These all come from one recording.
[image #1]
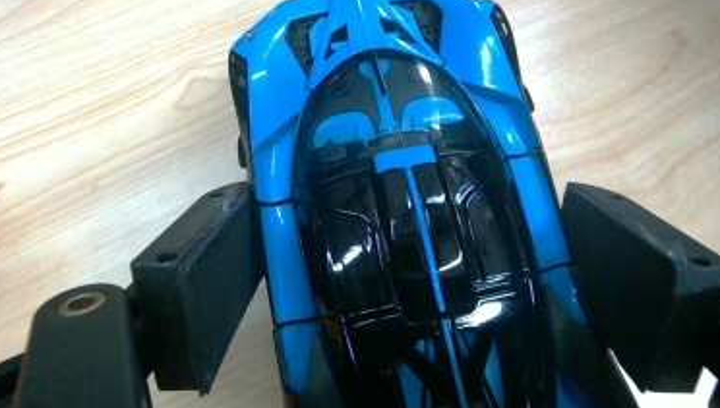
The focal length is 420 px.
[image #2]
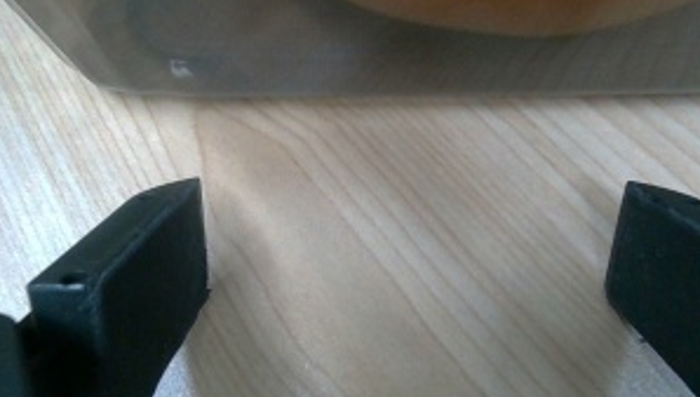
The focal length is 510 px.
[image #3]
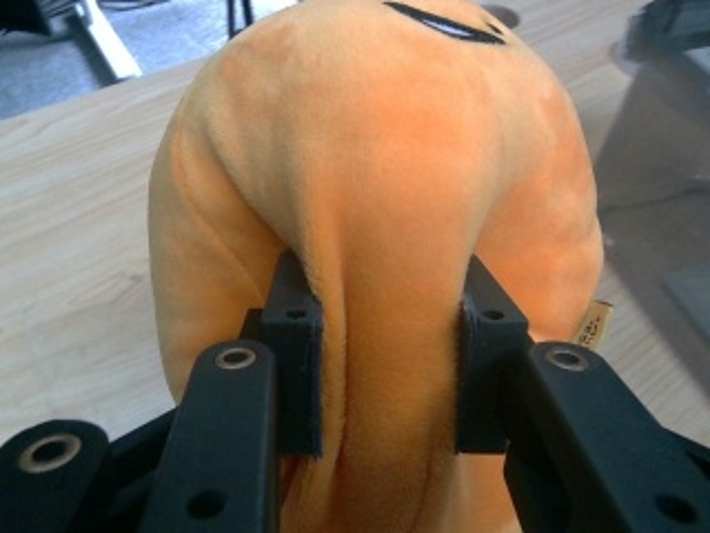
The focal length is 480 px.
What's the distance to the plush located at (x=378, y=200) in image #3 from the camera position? 3.2 in
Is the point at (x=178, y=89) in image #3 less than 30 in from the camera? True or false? true
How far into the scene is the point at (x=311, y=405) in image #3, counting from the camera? 3.2 in
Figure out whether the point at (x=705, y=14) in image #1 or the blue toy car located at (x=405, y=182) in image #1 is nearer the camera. the blue toy car located at (x=405, y=182) in image #1
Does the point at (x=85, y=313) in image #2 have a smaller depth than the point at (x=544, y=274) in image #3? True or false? true
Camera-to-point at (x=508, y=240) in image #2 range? 4.2 in
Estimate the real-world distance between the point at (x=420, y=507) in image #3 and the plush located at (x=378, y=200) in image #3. 2.1 in
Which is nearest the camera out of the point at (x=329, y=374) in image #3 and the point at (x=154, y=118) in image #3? the point at (x=329, y=374) in image #3
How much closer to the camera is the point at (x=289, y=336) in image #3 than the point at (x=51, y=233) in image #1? 2.5 in
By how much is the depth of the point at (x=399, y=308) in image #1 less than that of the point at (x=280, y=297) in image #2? 1.1 in
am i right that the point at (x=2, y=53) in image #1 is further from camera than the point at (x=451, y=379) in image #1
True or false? true
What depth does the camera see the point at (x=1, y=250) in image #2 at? 4.2 in
